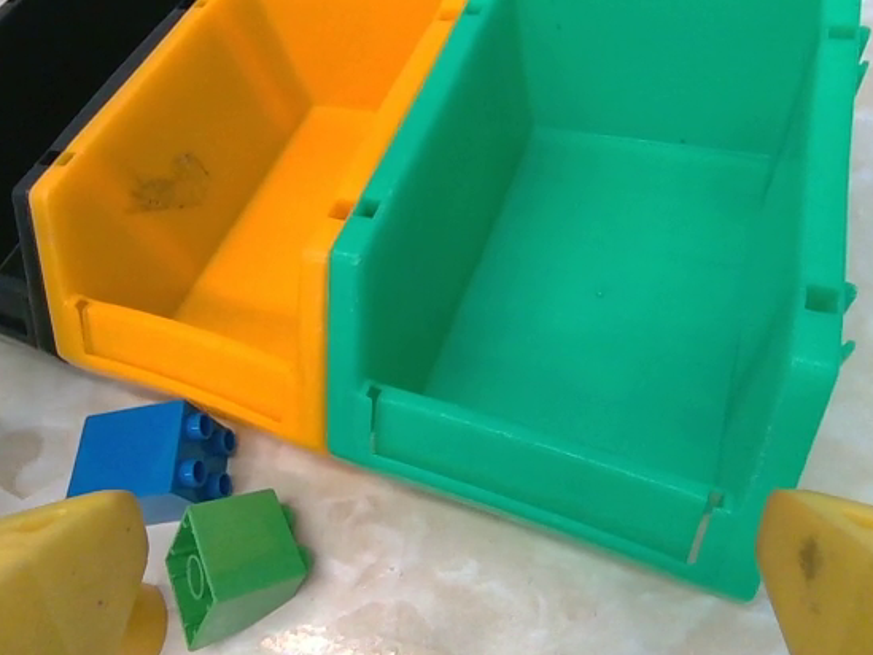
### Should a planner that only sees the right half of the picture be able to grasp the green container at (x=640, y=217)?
yes

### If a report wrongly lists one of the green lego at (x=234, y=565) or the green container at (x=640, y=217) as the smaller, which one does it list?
the green container

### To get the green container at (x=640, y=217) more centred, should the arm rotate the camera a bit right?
yes

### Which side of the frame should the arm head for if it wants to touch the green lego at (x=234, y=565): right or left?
left

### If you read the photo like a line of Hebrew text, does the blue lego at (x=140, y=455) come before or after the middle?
after

